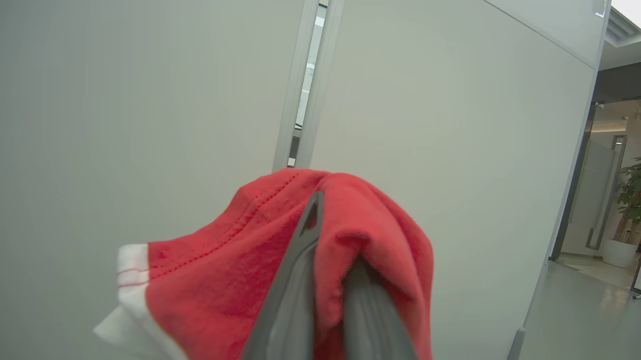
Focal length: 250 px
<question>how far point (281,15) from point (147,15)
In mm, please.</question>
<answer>~270 mm</answer>
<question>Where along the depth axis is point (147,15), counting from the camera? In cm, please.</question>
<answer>~47 cm</answer>
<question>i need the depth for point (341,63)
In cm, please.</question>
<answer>~59 cm</answer>
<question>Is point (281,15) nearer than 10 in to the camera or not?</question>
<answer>nope</answer>
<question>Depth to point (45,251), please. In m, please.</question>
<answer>~0.48 m</answer>
